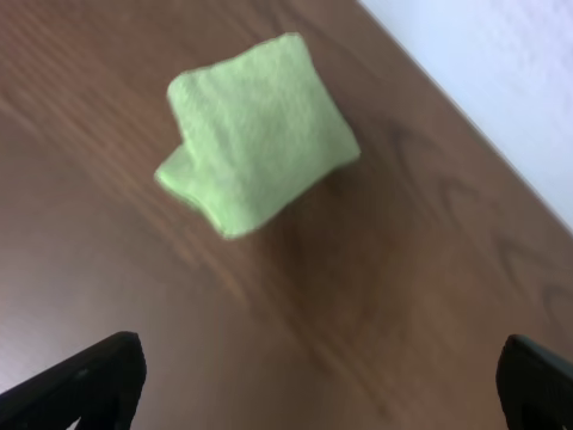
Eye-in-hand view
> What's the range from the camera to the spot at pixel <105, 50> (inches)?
That's 13.8 inches.
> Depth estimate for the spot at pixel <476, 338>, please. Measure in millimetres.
It's about 425 millimetres away.
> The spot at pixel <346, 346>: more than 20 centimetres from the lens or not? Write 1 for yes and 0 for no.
1
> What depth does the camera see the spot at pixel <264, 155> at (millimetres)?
Somewhere near 347 millimetres.
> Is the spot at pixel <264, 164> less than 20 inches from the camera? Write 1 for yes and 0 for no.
1
